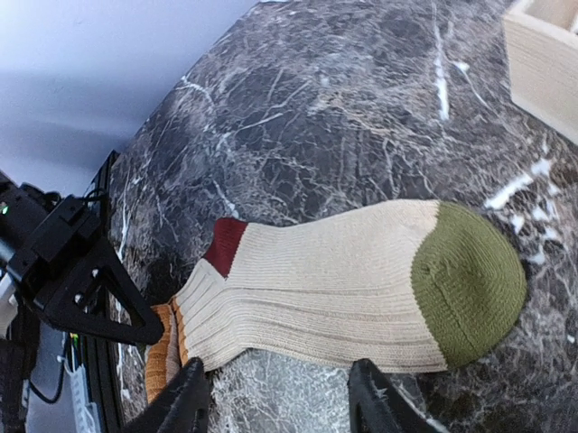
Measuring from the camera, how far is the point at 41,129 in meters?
0.419

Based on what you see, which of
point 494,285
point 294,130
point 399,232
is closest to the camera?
point 494,285

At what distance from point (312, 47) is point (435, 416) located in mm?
269

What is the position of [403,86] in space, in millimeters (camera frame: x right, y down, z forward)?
(74, -79, 165)

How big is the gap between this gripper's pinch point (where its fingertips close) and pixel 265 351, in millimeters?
64

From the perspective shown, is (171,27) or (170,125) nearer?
(170,125)

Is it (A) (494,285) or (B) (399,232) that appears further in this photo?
(B) (399,232)

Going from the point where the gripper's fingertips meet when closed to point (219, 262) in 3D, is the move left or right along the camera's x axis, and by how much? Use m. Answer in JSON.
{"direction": "left", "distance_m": 0.037}

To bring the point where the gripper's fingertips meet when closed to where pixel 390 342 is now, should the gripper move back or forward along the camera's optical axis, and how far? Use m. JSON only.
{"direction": "forward", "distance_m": 0.020}

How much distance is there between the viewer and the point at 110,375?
0.240 m

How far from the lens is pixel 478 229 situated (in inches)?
4.00

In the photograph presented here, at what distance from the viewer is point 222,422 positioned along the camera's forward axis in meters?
0.150

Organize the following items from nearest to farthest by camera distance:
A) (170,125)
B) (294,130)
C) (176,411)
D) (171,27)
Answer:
(176,411) → (294,130) → (170,125) → (171,27)

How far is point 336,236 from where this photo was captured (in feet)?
0.476

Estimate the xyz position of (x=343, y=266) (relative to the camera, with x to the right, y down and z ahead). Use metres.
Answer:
(0.029, 0.022, 0.137)

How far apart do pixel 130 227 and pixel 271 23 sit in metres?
0.283

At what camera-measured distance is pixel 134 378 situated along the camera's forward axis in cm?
21.5

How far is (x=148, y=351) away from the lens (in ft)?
0.574

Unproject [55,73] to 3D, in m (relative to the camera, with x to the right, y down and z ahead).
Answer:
(-0.354, -0.227, 0.363)

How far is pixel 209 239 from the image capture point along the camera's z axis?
21.8cm

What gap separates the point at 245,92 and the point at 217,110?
3.7 cm

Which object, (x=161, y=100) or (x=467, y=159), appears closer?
(x=467, y=159)

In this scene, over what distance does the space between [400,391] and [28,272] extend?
189mm

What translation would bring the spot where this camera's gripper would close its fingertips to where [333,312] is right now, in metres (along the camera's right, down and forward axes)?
(0.024, -0.009, 0.041)

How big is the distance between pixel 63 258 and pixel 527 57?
25.2 cm

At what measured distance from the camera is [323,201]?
170mm

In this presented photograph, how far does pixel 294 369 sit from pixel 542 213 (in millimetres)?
134
